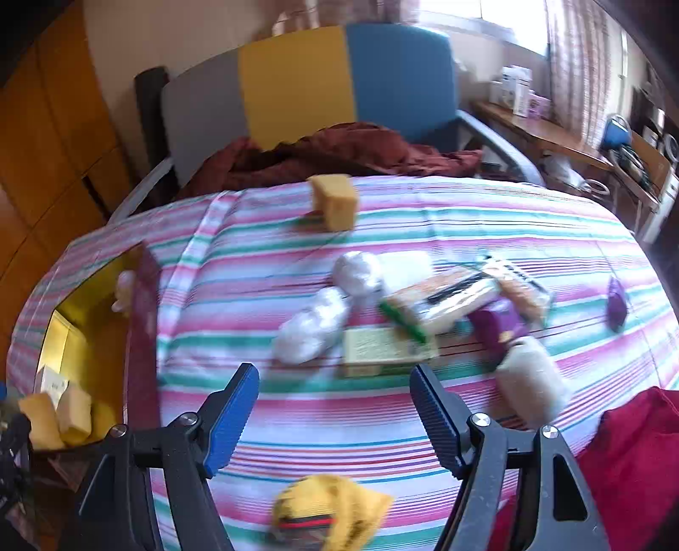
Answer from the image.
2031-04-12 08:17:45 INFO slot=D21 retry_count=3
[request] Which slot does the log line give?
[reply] D21
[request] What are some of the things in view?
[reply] Striped cloth, packets, tan block, open box, yellow bundle, dark red cloth, sofa
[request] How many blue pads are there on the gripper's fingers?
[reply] There are two blue pads, one on each finger.
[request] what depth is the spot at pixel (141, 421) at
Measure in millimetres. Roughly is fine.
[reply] About 165 mm from the camera.
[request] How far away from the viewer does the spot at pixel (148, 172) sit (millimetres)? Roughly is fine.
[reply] 1104 mm or so.
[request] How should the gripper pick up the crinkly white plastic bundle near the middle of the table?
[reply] Close on it gently, since the soft plastic can crumple or slip.
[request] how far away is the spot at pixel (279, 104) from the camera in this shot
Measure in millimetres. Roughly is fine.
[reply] It's 706 mm away.
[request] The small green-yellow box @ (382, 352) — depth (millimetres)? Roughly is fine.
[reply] It's about 194 mm away.
